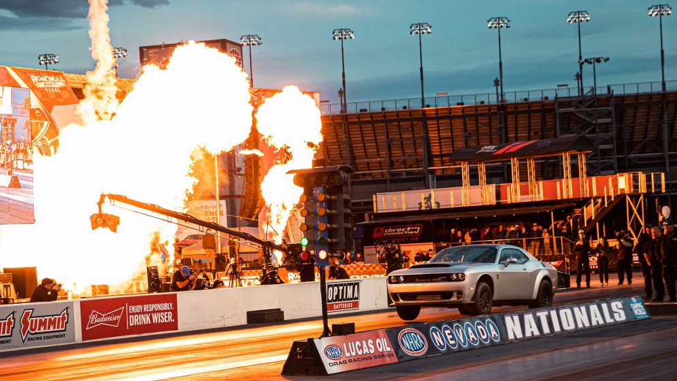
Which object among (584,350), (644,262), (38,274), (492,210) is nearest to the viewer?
(584,350)

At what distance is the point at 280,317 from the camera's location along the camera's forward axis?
21.6 meters

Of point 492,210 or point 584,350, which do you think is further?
point 492,210

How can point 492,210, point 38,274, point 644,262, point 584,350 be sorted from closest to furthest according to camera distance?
1. point 584,350
2. point 644,262
3. point 38,274
4. point 492,210

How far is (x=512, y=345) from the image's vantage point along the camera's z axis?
1348cm

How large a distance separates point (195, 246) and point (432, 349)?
41435mm

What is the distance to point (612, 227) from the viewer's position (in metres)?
49.1

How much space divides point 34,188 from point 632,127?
50.4m

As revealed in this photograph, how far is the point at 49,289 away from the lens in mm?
19757

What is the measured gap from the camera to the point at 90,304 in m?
18.3

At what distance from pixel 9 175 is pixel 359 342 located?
94.1 ft

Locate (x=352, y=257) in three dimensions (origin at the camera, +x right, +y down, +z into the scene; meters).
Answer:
(0.81, 4.03, 50.19)

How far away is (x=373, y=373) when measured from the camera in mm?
10915

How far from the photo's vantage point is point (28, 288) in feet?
88.2

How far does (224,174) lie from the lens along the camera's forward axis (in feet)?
188

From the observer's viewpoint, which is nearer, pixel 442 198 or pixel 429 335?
pixel 429 335

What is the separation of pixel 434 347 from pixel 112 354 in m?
6.20

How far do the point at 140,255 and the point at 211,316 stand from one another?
18.0 metres

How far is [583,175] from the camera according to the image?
4921cm

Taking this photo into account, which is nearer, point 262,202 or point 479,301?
point 479,301

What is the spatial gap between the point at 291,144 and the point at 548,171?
94.9 ft

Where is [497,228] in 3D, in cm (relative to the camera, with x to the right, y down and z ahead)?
(972, 234, 5123)

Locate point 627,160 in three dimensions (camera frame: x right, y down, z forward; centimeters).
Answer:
(2458, -256, 7128)
